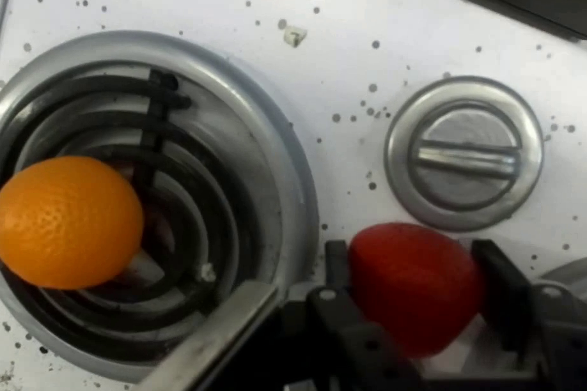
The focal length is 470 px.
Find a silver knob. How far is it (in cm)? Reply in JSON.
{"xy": [464, 154], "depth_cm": 16.4}
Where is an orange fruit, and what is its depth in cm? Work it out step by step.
Location: (68, 222)
Opposite edges: (66, 156), (66, 290)
Size in the image = 290 - 156 = 134 px
True size ≈ 4.5 cm
Distance from the camera = focal length * true size / size in the image = 470 * 4.5 / 134 = 15.8 cm
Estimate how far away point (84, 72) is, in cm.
18.2
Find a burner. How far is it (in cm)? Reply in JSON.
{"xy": [266, 160], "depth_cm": 17.5}
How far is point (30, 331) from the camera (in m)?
0.20
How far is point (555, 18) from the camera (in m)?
0.70
